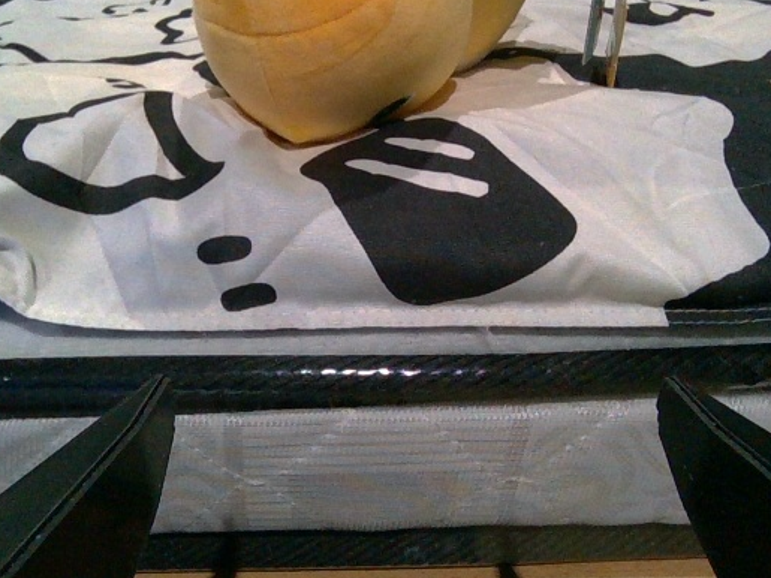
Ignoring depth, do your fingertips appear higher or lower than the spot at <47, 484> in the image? The fingertips are higher in the image.
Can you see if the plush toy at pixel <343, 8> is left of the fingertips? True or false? True.
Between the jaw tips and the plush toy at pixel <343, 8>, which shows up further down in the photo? The jaw tips are further down in the photo.
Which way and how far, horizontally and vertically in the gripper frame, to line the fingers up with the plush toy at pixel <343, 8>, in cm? The in-plane displacement from the gripper axis to the plush toy at pixel <343, 8> amounts to 1.5 centimeters left and 4.7 centimeters up.
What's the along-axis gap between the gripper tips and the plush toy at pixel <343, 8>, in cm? For the fingertips to be even with the plush toy at pixel <343, 8>, the arm must advance 12.2 centimeters.
